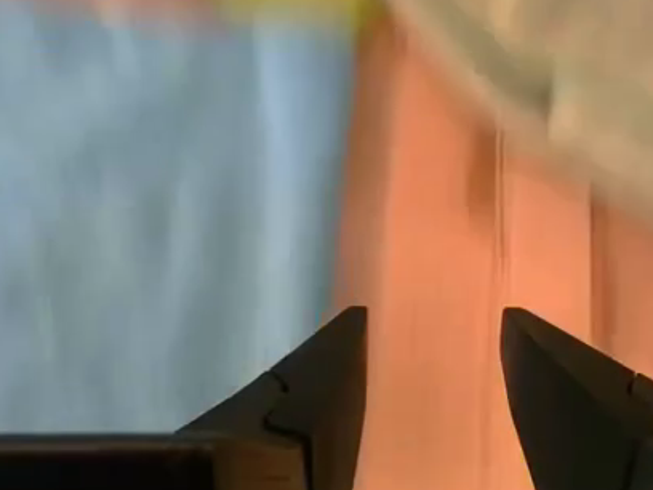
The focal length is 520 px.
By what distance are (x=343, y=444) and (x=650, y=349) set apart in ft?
0.568

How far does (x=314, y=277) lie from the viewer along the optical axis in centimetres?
19.4

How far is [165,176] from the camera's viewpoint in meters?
0.200

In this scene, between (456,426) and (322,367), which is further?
(456,426)

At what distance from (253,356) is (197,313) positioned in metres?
0.025

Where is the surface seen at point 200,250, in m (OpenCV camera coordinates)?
(-0.044, 0.002, 0.194)

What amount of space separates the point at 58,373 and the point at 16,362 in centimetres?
1.3

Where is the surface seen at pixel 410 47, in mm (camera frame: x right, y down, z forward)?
(37, -86, 221)

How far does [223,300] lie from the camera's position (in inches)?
7.50

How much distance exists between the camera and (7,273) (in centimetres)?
18.9

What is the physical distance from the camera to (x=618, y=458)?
5.8 centimetres

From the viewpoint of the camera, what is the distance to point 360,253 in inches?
7.78

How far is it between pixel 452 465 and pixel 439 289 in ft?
0.208

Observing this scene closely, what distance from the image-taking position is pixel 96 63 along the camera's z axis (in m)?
0.210

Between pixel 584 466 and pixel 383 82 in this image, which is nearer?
pixel 584 466

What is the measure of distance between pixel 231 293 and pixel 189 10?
0.118 metres

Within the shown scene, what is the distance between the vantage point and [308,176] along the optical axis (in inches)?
8.02

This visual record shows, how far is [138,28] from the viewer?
215 millimetres

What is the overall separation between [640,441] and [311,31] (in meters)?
0.204

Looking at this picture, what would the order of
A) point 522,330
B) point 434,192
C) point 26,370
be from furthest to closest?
point 434,192 > point 26,370 > point 522,330

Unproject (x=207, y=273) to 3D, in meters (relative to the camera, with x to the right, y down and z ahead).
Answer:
(-0.042, 0.010, 0.192)

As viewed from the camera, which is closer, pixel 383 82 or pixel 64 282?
pixel 64 282

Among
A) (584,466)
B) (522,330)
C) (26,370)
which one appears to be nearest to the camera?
(584,466)
